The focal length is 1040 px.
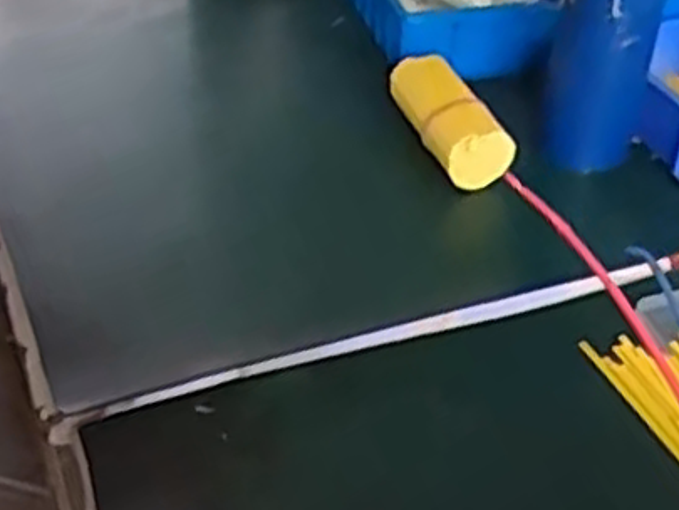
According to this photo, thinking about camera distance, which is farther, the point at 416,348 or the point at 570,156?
the point at 570,156

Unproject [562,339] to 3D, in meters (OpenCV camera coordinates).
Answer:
(0.123, 0.046, 0.587)

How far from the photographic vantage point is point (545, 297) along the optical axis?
60.5 centimetres

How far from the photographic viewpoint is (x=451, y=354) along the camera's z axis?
0.572 m

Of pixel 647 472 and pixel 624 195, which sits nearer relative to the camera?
pixel 647 472

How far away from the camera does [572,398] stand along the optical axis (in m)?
0.565

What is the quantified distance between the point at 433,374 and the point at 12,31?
50.3 cm

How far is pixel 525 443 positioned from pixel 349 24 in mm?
430

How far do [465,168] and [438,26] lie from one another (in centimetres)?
14.8

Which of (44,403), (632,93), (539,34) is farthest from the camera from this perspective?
(539,34)

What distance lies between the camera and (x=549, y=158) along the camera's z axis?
0.715 metres

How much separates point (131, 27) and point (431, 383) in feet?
1.550

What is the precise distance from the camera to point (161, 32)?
874mm

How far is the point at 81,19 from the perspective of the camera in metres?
0.881

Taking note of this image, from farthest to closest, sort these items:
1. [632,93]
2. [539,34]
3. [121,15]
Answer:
[121,15] > [539,34] > [632,93]

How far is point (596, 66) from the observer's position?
0.669m

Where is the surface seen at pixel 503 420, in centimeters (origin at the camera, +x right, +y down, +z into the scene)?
(8.5, 8.5, 55.3)

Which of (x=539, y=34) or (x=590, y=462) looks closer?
(x=590, y=462)

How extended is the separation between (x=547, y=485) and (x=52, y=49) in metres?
0.534

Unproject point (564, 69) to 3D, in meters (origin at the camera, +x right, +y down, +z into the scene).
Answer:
(0.149, -0.123, 0.688)

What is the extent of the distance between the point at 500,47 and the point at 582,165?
0.414 ft

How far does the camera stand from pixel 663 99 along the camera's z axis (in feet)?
2.240

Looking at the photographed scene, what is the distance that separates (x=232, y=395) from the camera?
539 millimetres
